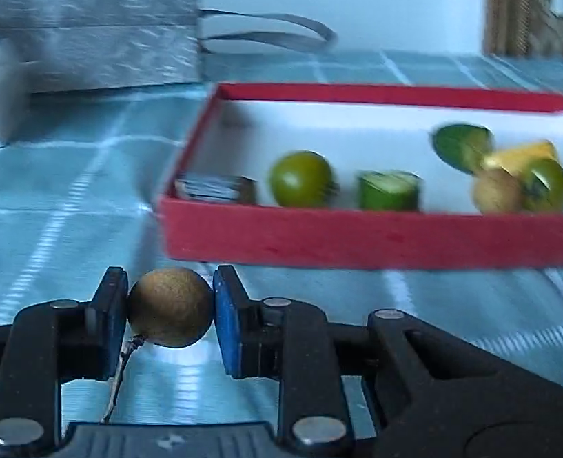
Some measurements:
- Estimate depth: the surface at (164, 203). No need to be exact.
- 227 millimetres.
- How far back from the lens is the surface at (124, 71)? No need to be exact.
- 445 millimetres.
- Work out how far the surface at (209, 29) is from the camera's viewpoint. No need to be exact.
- 560 millimetres.
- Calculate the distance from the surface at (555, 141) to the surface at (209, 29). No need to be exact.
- 394 millimetres.
